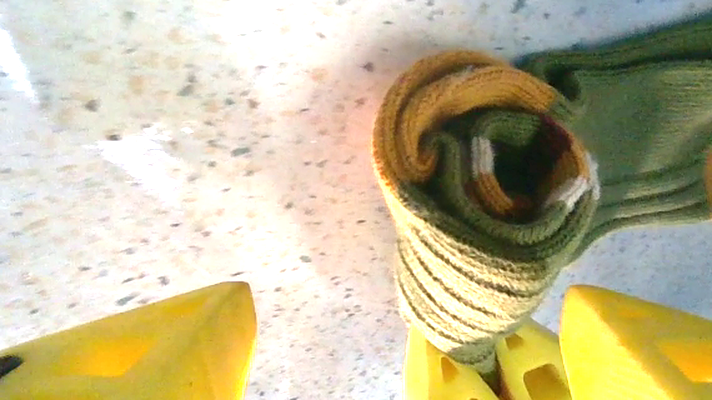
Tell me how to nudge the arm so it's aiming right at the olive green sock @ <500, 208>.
Right 20 millimetres and up 11 millimetres
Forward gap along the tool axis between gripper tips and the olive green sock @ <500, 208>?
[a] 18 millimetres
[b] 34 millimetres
a
